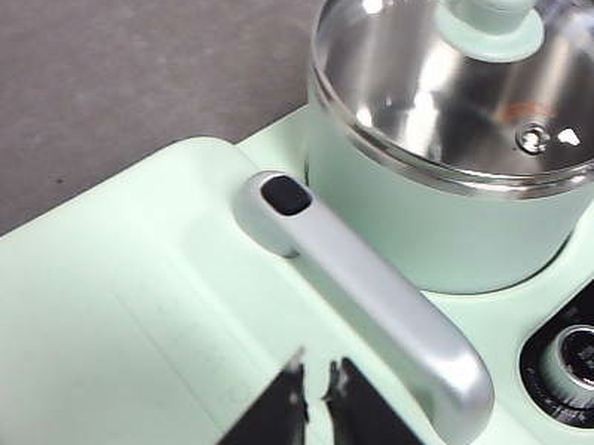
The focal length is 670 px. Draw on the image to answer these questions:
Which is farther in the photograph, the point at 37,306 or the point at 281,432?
the point at 37,306

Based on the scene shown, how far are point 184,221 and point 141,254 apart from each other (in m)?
0.026

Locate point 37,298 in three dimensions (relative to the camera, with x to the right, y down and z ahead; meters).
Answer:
(-0.112, 0.033, 0.297)

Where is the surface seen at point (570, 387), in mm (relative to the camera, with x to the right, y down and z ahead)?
(122, 74, 298)

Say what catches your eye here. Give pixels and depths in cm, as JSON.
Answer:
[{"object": "chrome handle", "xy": [376, 300], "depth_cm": 26.0}]

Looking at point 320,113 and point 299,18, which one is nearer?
point 320,113

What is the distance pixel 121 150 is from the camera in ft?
1.517

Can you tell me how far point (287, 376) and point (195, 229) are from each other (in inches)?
8.46

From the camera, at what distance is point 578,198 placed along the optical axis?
0.293 m

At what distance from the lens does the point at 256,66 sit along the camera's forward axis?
517 mm

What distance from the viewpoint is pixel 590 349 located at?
30.4 centimetres

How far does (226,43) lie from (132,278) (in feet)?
0.922

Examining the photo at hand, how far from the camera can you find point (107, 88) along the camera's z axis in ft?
1.629

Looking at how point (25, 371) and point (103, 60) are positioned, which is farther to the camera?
point (103, 60)

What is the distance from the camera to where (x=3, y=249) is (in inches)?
12.23

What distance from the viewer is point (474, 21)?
0.953ft

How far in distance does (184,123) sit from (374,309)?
266mm

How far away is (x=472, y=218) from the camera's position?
0.947ft
